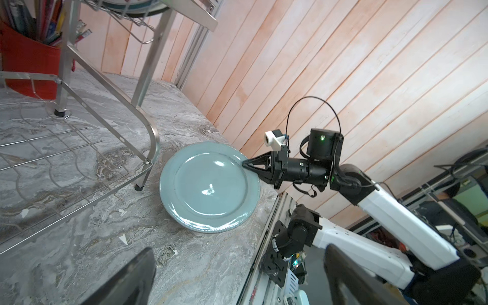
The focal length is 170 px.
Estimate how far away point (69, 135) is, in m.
0.358
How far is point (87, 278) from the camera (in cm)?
23.9
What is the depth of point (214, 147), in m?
0.438
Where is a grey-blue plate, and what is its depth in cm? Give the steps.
Location: (209, 191)
Edges: (184, 148), (233, 228)
Apparent size = √((233 − 184)² + (228 − 148)²) = 94 px
Physical size ≈ 20.2 cm
Distance = focal length × physical size ÷ apparent size = 170 × 20.2 ÷ 94 = 36.5 cm
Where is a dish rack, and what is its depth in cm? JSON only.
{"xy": [51, 147], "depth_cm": 32.1}
